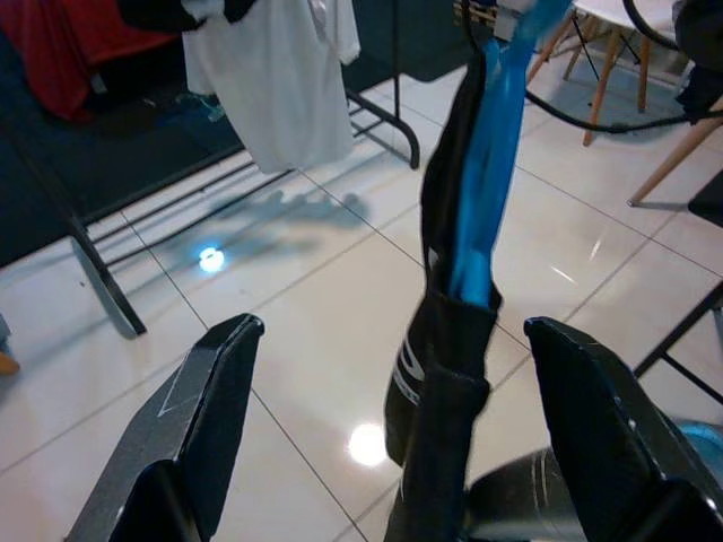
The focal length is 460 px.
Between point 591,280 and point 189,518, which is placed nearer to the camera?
point 189,518

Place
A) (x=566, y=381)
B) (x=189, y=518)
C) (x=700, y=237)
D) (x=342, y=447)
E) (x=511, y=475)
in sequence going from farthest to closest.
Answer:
(x=700, y=237) > (x=342, y=447) > (x=511, y=475) > (x=566, y=381) > (x=189, y=518)

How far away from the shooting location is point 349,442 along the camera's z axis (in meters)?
0.98

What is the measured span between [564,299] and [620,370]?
3.788 feet

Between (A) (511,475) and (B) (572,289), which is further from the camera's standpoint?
(B) (572,289)

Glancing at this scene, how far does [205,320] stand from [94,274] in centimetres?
36.0

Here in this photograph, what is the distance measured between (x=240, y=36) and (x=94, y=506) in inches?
43.59

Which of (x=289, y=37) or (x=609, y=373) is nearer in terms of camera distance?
(x=609, y=373)

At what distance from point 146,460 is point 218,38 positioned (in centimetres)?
111.9

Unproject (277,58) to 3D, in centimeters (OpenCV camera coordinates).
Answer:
(-19.9, -48.3, 104.4)

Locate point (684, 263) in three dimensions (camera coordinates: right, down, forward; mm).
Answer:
(837, -13, 1184)

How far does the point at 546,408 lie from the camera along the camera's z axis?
0.343ft

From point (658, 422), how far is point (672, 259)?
136.5 cm

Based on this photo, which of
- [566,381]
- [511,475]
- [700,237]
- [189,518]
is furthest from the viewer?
[700,237]

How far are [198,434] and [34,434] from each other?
1.17m

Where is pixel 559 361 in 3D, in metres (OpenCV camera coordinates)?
(0.040, 0.019, 0.094)

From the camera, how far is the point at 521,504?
0.41 m

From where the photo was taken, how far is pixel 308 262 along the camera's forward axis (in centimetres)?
132.7

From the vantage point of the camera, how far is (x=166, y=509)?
6.5 centimetres

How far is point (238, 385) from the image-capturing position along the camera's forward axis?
0.08 meters

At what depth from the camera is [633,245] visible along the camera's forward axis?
1.23 meters

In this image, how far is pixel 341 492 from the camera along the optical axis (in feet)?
3.02

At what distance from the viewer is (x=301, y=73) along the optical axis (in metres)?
1.09
